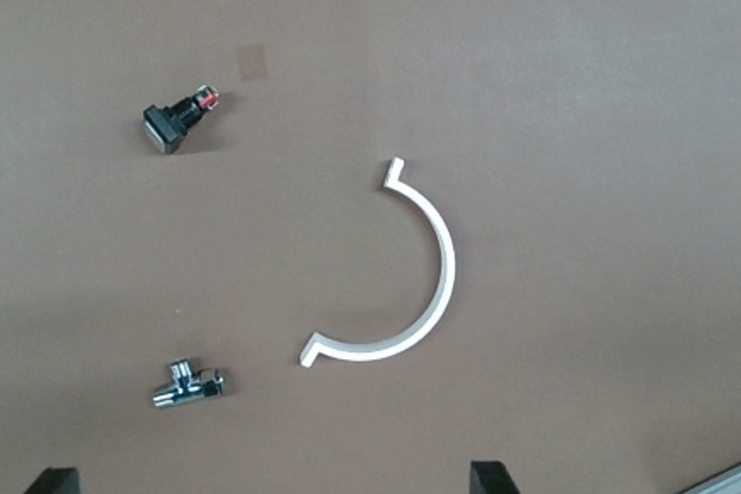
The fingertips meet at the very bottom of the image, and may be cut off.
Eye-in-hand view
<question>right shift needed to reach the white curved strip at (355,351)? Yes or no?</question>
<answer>Yes</answer>
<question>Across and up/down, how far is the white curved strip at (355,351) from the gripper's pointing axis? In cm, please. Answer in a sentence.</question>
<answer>It's 3.9 cm right and 7.7 cm down in the gripper's frame.</answer>
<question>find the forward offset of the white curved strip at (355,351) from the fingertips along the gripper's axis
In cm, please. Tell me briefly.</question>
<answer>Close to 40.0 cm.</answer>
